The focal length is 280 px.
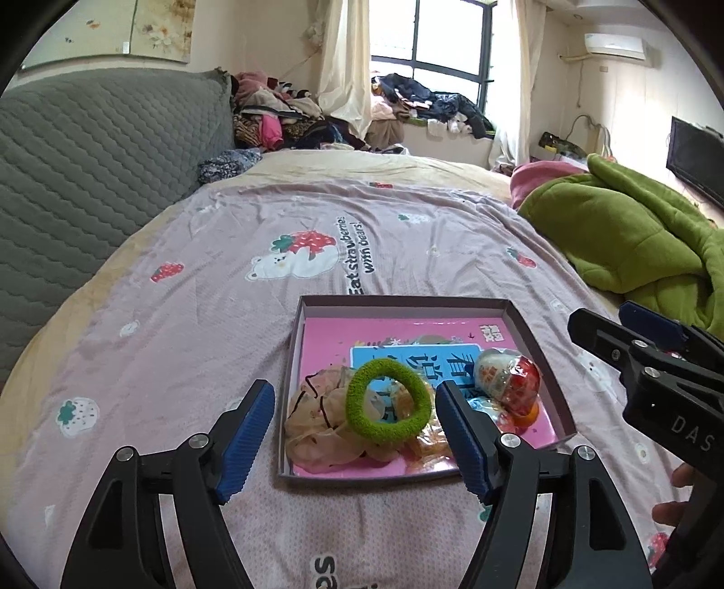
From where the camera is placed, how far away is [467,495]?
19.6cm

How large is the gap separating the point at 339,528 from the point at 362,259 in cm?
39.3

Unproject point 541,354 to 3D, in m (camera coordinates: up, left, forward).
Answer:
(-0.055, -0.231, 0.293)

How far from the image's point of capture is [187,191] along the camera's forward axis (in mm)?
862

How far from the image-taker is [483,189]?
0.975 m

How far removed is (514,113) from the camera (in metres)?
1.868

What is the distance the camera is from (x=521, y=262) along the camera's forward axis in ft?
1.632

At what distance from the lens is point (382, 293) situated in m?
0.407

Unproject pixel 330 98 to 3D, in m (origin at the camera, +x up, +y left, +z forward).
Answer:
(1.664, 0.217, 1.732)

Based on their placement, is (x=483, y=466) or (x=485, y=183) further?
(x=485, y=183)

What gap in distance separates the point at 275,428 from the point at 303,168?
1044 millimetres

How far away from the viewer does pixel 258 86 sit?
1.265 metres

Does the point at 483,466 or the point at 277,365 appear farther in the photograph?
the point at 277,365

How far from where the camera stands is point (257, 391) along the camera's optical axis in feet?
0.341

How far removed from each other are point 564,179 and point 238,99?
176.5cm

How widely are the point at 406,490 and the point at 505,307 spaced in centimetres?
29.2

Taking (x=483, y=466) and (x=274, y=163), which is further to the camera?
(x=274, y=163)

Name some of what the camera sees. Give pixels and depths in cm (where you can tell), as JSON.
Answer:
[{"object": "bed", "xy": [226, 317], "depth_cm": 34.7}, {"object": "shallow box", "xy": [538, 349], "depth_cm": 30.2}, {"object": "green hair ring", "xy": [387, 405]}]
